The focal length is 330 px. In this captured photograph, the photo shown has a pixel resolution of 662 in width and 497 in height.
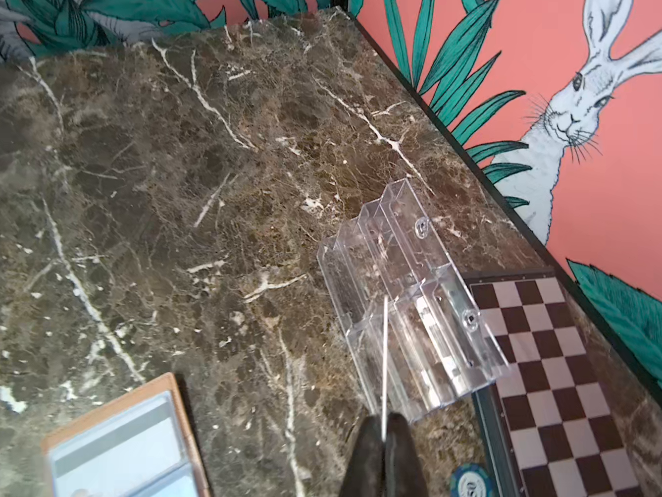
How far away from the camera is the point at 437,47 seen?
0.51 m

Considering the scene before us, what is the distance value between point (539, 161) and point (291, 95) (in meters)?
0.38

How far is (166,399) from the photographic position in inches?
13.05

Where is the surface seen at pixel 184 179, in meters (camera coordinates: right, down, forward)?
(-0.184, -0.083, 0.462)

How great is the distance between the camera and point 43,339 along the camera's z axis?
0.37 m

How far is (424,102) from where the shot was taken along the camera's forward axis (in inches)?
22.38

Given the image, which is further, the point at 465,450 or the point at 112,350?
the point at 112,350

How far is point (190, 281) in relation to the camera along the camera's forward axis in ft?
1.30

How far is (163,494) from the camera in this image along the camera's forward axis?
300 millimetres

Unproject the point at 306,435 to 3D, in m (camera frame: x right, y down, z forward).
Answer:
(-0.021, 0.165, 0.325)

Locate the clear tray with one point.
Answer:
[402, 314]

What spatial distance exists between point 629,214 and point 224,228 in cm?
47.1

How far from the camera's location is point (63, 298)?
1.273 feet

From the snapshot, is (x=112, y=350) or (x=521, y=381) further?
(x=112, y=350)

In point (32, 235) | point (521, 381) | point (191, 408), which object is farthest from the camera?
point (32, 235)

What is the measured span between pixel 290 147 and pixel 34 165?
1.009ft

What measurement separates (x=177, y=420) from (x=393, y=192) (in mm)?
283

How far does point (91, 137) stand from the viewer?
0.49 meters
